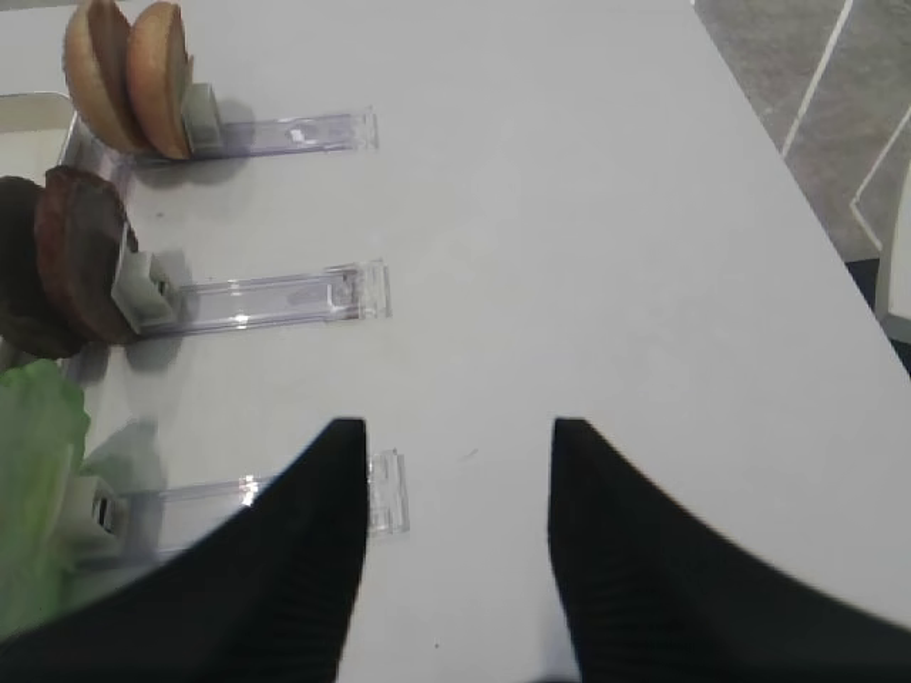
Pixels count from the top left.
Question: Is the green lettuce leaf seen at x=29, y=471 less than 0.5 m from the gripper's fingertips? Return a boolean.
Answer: True

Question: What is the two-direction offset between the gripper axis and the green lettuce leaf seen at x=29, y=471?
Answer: 0.164 m to the left / 0.079 m down

